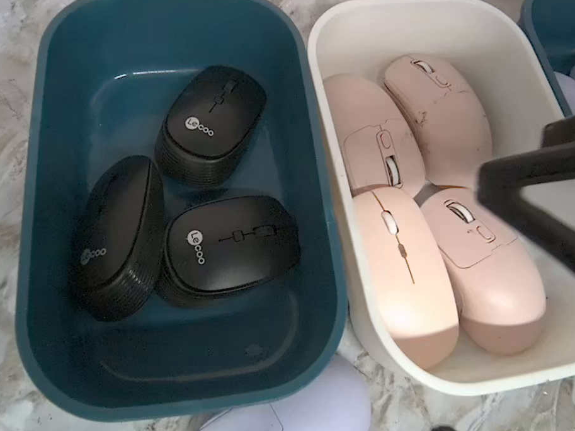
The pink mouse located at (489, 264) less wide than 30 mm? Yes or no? No.
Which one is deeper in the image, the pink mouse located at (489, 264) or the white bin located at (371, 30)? The white bin.
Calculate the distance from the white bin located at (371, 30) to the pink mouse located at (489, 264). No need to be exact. 18 cm.
